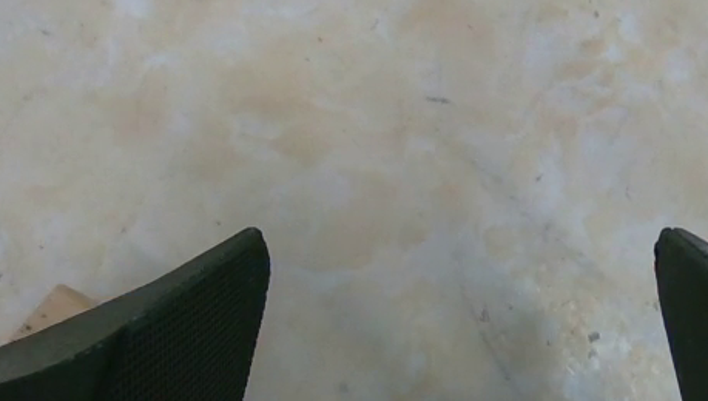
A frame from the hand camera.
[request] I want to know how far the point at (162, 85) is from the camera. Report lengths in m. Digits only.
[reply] 0.206
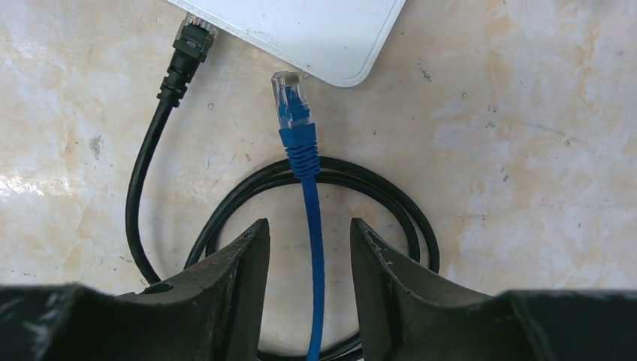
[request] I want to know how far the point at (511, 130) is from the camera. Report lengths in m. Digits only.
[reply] 0.151
